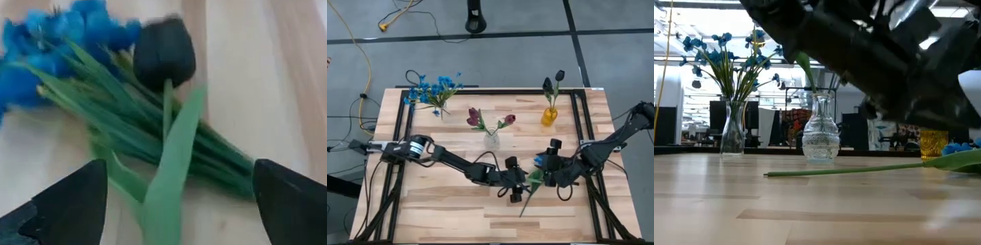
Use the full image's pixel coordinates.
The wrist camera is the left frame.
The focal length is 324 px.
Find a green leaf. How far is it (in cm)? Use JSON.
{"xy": [171, 186], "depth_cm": 14.8}
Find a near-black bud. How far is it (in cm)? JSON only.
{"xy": [163, 50], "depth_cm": 17.7}
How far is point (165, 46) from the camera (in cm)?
17.9
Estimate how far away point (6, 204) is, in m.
0.165
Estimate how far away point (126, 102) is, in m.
0.178
